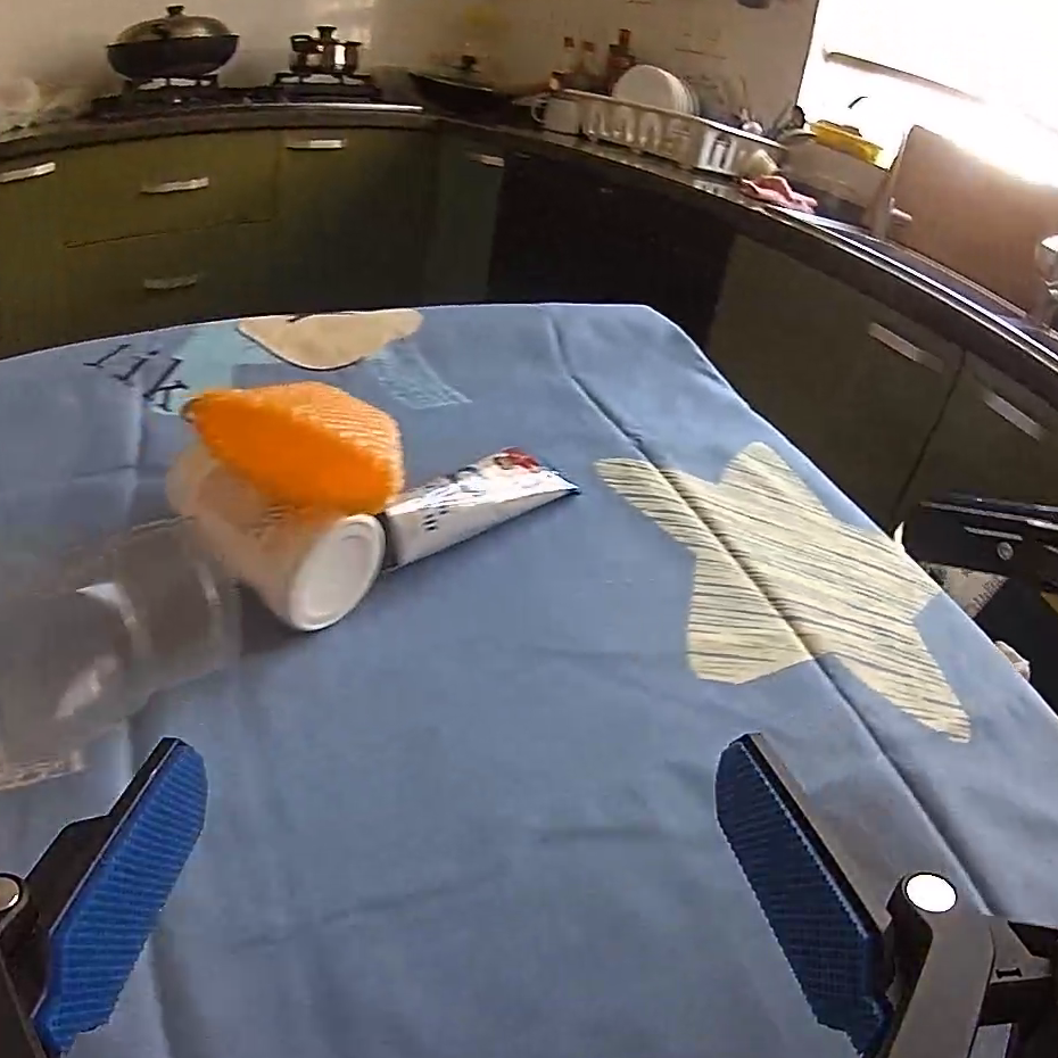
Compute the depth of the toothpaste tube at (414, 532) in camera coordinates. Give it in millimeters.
259 mm.
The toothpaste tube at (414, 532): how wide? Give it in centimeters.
2.8 cm.
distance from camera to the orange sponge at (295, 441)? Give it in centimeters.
20.1 cm.
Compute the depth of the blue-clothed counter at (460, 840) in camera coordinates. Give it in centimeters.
19.2 cm.
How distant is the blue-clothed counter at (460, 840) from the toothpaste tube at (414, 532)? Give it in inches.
4.5 in.
